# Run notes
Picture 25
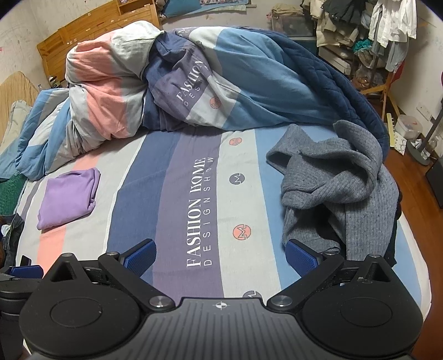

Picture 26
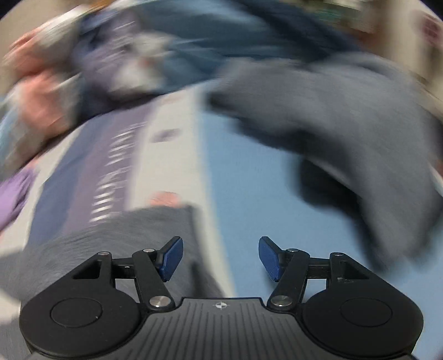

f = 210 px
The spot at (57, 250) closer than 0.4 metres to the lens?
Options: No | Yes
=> Yes
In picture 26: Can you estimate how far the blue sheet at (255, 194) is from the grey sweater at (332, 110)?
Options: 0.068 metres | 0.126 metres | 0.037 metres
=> 0.126 metres
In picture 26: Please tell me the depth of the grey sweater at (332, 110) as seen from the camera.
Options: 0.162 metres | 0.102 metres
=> 0.162 metres
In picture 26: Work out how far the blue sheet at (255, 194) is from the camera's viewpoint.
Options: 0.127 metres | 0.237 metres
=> 0.237 metres
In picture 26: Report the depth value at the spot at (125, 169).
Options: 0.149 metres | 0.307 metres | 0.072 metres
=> 0.307 metres
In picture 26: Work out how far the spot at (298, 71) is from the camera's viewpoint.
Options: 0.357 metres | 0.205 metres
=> 0.205 metres
